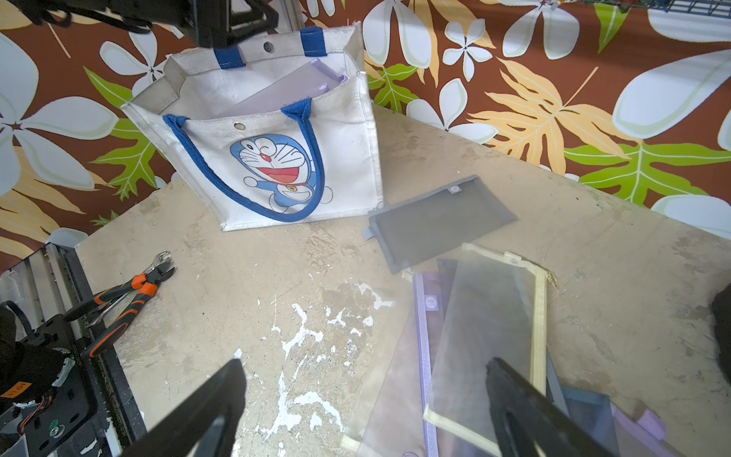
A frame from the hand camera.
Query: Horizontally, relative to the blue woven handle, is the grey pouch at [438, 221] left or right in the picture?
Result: right
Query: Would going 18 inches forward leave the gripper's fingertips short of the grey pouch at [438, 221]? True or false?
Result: false
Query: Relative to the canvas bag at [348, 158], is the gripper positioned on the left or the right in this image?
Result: right
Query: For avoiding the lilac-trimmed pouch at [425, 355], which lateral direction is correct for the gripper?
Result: left
